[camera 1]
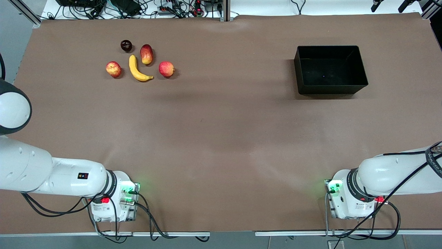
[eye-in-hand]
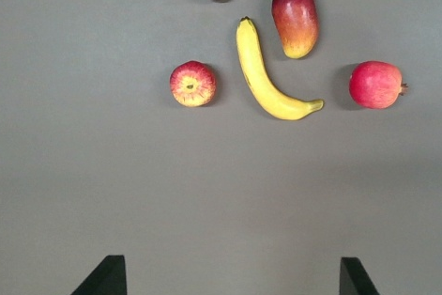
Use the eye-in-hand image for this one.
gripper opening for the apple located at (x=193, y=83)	0.072 m
